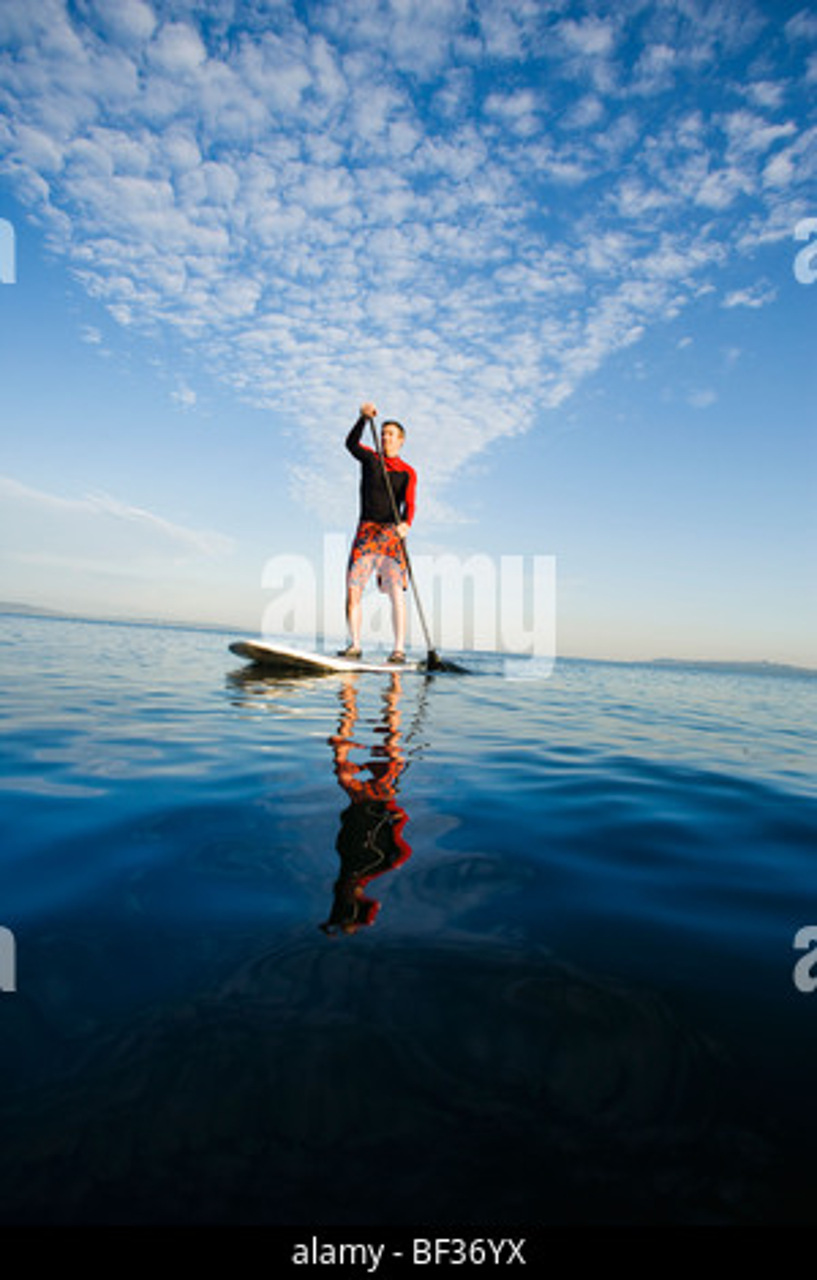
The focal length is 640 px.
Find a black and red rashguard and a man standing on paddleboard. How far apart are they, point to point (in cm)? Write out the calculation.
Black and red rashguard: at (377, 483), depth ≈ 434.3 cm
Man standing on paddleboard: at (379, 526), depth ≈ 439.8 cm
Offset in the image plane ≈ 28.6 cm
Depth offset = 439.8 - 434.3 = 5.5 cm
Distance = √(offset in the image plane² + depth offset²) = √(28.6² + 5.5²) = 29.1 cm
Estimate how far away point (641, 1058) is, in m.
1.177
